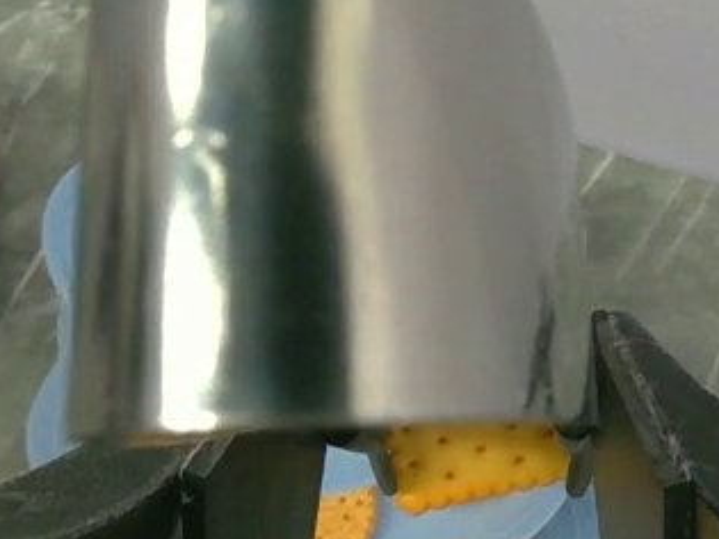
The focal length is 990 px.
Can you tell if the spot at pixel x=74, y=115 is closer to the camera than the spot at pixel x=190, y=348? Return a boolean. False
is the camera less than 970mm away from the spot at pixel x=624, y=208
Return a boolean. True
How far is the spot at pixel x=473, y=279 from me, looking through this camera, in mm? Roughly is fine. 117mm
From this vantage point, how far off is the spot at pixel x=389, y=346, in mm? Roughly is fine. 109mm
If I'm looking through this camera, how far away is the spot at pixel x=364, y=275, in mm? Roughly is fine. 109mm
What depth does the camera see the spot at pixel x=140, y=74 at, in mm? Roughly is fine. 116mm
